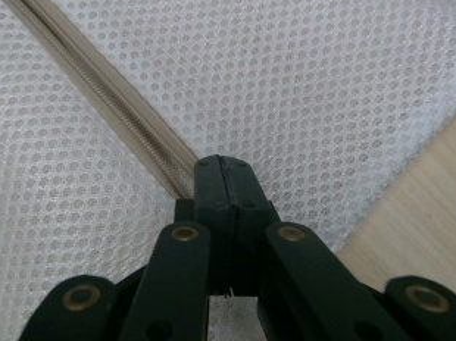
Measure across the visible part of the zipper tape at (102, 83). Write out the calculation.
Real span ≈ 1.2 cm
Edges: (88, 96), (116, 71)
Span in the image = √((116 − 88)² + (96 − 71)²) = 38 px
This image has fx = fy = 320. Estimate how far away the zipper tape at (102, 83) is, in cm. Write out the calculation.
Distance from the camera = focal length × real span / span in the image = 320 × 1.2 / 38 = 10.1 cm
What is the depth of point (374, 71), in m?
0.101
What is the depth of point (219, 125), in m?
0.097
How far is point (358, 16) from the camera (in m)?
0.115
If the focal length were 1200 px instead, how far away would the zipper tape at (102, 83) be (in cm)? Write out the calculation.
Distance from the camera = focal length × real span / span in the image = 1200 × 1.2 / 38 = 37.9 cm
